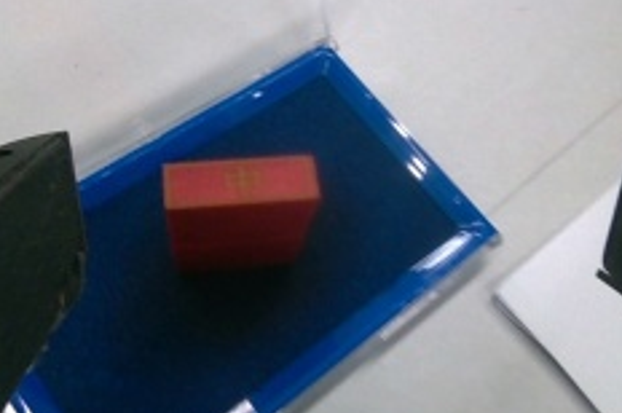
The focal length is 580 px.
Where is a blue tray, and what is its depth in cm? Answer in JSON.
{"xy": [186, 355], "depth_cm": 14.8}
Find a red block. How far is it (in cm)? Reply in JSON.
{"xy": [239, 202], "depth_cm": 12.3}
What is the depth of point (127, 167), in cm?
16.3
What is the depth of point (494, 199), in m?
0.195
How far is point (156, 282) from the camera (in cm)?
15.5
